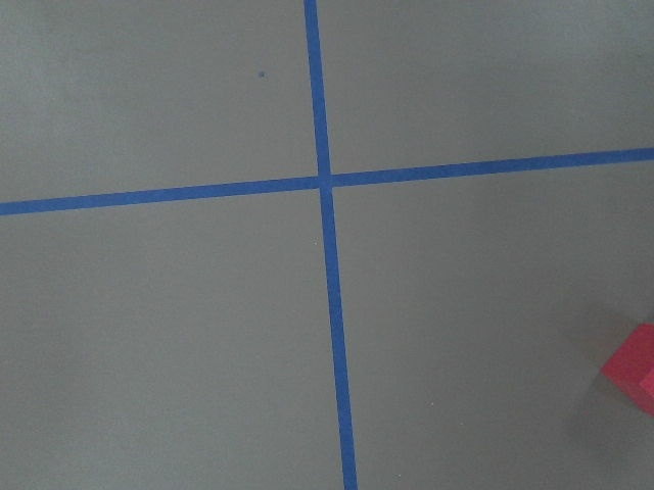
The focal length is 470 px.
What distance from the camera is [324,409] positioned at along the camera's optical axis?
369mm

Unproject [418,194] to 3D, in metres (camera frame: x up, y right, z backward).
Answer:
(0.042, 0.073, -0.377)

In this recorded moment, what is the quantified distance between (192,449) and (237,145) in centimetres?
24.2

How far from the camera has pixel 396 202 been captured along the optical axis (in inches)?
14.83

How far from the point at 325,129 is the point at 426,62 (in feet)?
0.320

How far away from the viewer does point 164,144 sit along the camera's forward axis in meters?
0.383

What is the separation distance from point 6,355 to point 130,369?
0.330 feet

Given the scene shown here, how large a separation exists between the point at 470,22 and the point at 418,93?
0.072 metres

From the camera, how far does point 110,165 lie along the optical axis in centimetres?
38.3

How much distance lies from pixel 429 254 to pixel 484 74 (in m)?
0.152

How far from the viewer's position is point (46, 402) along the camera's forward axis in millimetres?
373

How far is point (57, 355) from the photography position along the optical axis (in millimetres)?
375

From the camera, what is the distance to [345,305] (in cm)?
37.3

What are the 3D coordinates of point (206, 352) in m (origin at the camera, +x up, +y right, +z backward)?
(-0.083, -0.094, -0.373)

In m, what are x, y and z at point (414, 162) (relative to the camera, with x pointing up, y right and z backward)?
(0.067, 0.070, -0.378)

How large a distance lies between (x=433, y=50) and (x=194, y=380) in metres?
0.325

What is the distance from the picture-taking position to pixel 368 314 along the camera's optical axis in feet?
1.221

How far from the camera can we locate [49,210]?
0.381 metres
